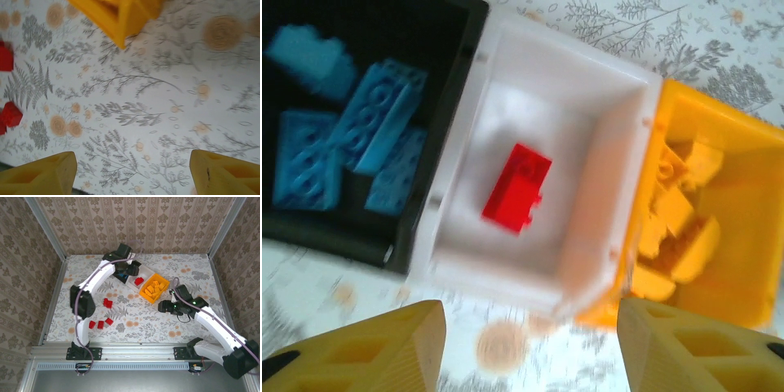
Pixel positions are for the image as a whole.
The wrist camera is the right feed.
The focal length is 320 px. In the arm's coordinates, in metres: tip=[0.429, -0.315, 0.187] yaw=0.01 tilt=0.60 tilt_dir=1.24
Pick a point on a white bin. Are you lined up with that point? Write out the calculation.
White bin: pixel (605, 205)
Going straight down, the gripper lands at: (487, 265)
Error right in the image ≈ 0.075 m
Error up in the image ≈ 0.040 m
Image right, in the arm's axes = (cos(yaw), sin(yaw)) = (cos(0.01), sin(0.01)) = (1.000, 0.010)
Image up, in the arm's axes = (-sin(yaw), cos(yaw)) = (-0.010, 1.000)
Move = error right × image right + error up × image up = 0.075 × (1.000, 0.010) + 0.040 × (-0.010, 1.000) = (0.075, 0.041) m
New position = tip + move = (0.429, -0.315) + (0.075, 0.041) = (0.504, -0.274) m
Length of the move = √(0.075² + 0.041²) = 0.085 m
Lined up (within 0.02 m)? 0.085 ≥ 0.02, so no
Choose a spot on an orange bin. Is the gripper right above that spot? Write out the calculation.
Orange bin: pixel (751, 245)
Going straight down, the gripper lands at: (487, 265)
Error right in the image ≈ 0.196 m
Error up in the image ≈ 0.010 m
Image right, in the arm's axes = (cos(yaw), sin(yaw)) = (cos(0.01), sin(0.01)) = (1.000, 0.010)
Image up, in the arm's axes = (-sin(yaw), cos(yaw)) = (-0.010, 1.000)
Move = error right × image right + error up × image up = 0.196 × (1.000, 0.010) + 0.010 × (-0.010, 1.000) = (0.196, 0.012) m
New position = tip + move = (0.429, -0.315) + (0.196, 0.012) = (0.625, -0.303) m
Length of the move = √(0.196² + 0.012²) = 0.196 m
Lined up (within 0.02 m)? 0.196 ≥ 0.02, so no
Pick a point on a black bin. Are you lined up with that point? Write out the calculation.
Black bin: pixel (440, 32)
Going straight down, the gripper lands at: (487, 265)
Error right in the image ≈ -0.034 m
Error up in the image ≈ 0.158 m
Image right, in the arm's axes = (cos(yaw), sin(yaw)) = (cos(0.01), sin(0.01)) = (1.000, 0.010)
Image up, in the arm's axes = (-sin(yaw), cos(yaw)) = (-0.010, 1.000)
Move = error right × image right + error up × image up = -0.034 × (1.000, 0.010) + 0.158 × (-0.010, 1.000) = (-0.036, 0.158) m
New position = tip + move = (0.429, -0.315) + (-0.036, 0.158) = (0.393, -0.157) m
Length of the move = √((-0.036)² + 0.158²) = 0.162 m
Lined up (within 0.02 m)? 0.162 ≥ 0.02, so no
